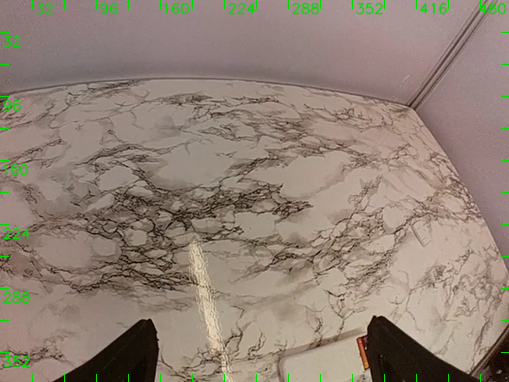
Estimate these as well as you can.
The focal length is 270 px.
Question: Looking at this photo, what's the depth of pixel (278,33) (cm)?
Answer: about 49.9 cm

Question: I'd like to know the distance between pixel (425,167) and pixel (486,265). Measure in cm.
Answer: about 29.3 cm

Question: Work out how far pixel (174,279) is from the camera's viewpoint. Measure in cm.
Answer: about 29.2 cm

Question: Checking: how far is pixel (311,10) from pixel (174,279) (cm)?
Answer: about 55.7 cm

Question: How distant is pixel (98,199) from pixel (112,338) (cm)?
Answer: about 18.0 cm

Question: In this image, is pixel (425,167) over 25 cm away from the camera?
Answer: yes

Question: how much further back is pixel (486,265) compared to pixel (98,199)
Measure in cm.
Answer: about 15.2 cm

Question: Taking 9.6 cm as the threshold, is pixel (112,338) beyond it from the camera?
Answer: yes

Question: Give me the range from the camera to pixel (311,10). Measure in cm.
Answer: about 46.5 cm

